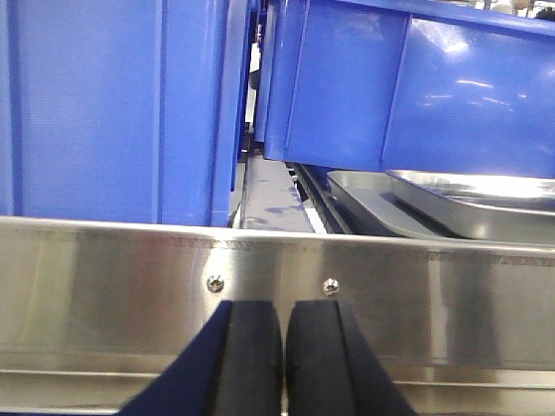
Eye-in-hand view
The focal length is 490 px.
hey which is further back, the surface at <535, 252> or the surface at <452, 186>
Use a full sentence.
In terms of distance to the camera, between the surface at <535, 252> and the surface at <452, 186> the larger belongs to the surface at <452, 186>.
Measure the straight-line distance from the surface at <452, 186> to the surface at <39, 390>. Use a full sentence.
The estimated distance from the surface at <39, 390> to the surface at <452, 186> is 35.2 cm.
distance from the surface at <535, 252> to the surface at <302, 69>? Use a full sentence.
The estimated distance from the surface at <302, 69> to the surface at <535, 252> is 31.1 cm.
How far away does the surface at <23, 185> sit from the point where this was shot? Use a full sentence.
The surface at <23, 185> appears at a camera distance of 26.1 cm.
